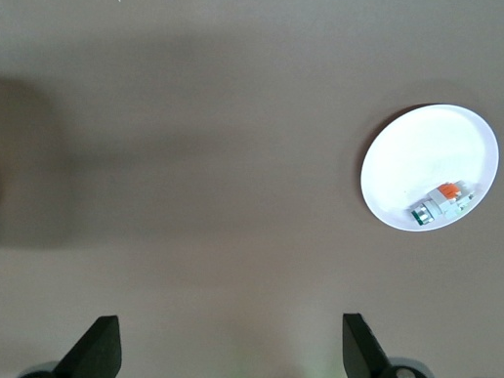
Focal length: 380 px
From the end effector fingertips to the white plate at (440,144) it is 0.45 m.
